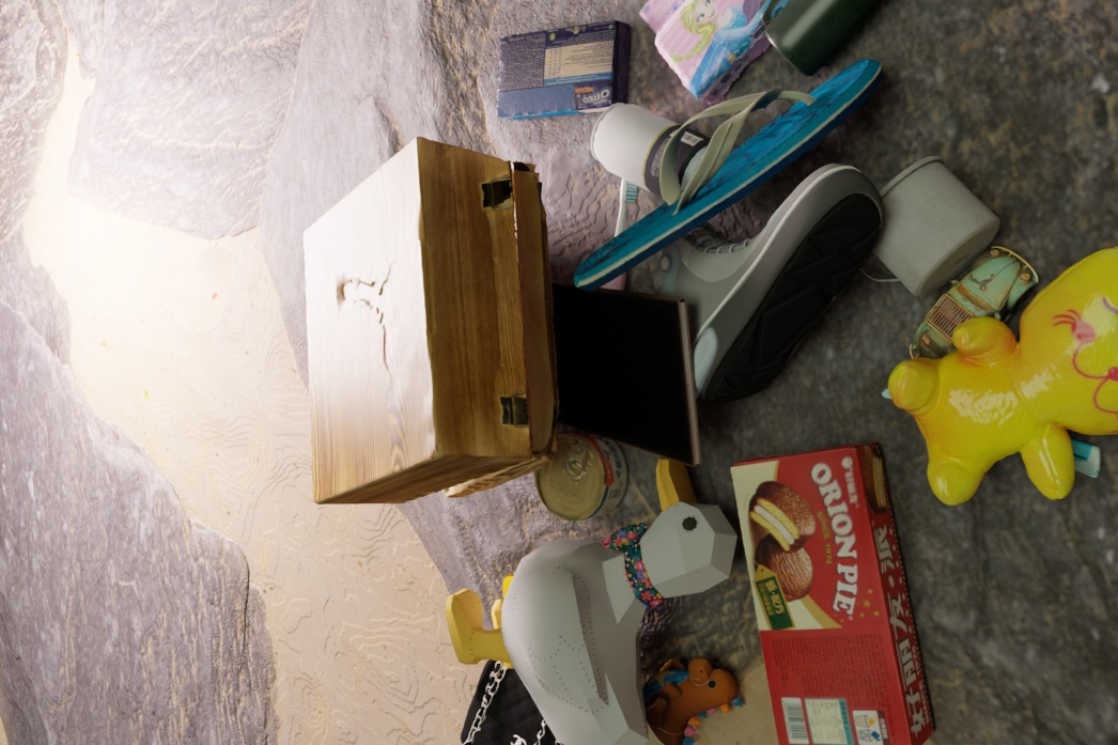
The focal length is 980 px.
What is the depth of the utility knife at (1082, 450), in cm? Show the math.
Edges: (887, 389), (1101, 469)
Physical size across the view ≈ 17.3 cm
Size in pixels = √((1101 − 887)² + (469 − 389)²) = 228 px
Distance = focal length × physical size / size in pixels = 980 × 17.3 / 228 = 74.4 cm
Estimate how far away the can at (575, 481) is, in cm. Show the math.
Edges: (534, 476), (628, 476)
Physical size across the view ≈ 9.1 cm
Size in pixels = 628 − 534 = 94 px
Distance = focal length × physical size / size in pixels = 980 × 9.1 / 94 = 94.9 cm
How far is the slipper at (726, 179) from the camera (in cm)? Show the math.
Edges: (587, 289), (881, 63)
Physical size across the view ≈ 29.1 cm
Size in pixels = √((881 − 587)² + (289 − 63)²) = 371 px
Distance = focal length × physical size / size in pixels = 980 × 29.1 / 371 = 76.9 cm
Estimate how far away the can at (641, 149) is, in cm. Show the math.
Edges: (598, 116), (695, 166)
Physical size across the view ≈ 9.7 cm
Size in pixels = √((695 − 598)² + (166 − 116)²) = 109 px
Distance = focal length × physical size / size in pixels = 980 × 9.7 / 109 = 87.2 cm
